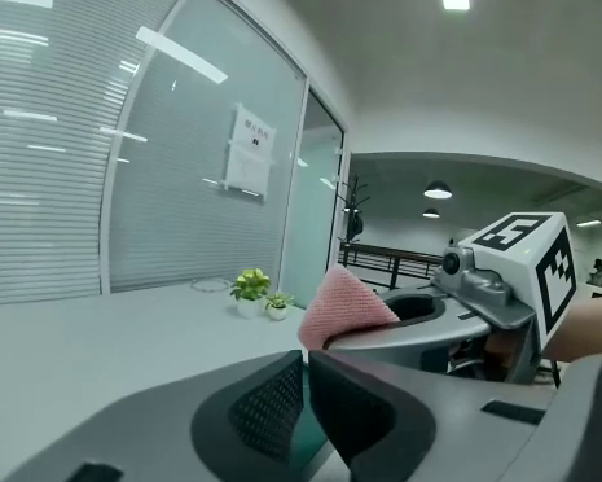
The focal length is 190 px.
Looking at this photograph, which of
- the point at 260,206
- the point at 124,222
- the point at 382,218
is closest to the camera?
the point at 124,222

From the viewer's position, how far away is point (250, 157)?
3.466 feet

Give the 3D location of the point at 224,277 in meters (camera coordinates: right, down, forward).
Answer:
(-0.420, 0.200, 1.019)

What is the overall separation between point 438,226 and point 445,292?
471.2 centimetres

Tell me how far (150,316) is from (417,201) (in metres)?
4.586

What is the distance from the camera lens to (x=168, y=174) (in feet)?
2.326

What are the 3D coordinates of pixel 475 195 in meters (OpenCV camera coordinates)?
(3.702, -1.046, 3.331)

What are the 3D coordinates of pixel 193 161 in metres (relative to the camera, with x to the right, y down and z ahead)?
(-0.478, -0.364, 0.788)

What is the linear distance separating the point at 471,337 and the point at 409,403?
0.230 feet

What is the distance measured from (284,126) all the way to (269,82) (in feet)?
0.987

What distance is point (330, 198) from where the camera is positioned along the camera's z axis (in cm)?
211.3

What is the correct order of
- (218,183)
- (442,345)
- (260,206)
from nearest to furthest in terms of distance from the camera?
1. (442,345)
2. (218,183)
3. (260,206)

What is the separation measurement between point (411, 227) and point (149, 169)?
14.960 ft

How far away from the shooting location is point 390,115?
6.695ft

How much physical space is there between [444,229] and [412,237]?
0.751 metres

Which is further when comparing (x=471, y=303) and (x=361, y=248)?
(x=361, y=248)

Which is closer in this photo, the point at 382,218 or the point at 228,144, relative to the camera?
the point at 228,144

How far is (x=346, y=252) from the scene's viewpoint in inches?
95.05

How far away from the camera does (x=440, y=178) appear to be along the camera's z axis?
338.4 cm

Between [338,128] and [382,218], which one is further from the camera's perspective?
[382,218]

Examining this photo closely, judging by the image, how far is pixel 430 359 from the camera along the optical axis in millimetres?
88

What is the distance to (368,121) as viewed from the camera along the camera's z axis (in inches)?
85.93

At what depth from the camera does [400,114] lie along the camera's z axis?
1.975 metres
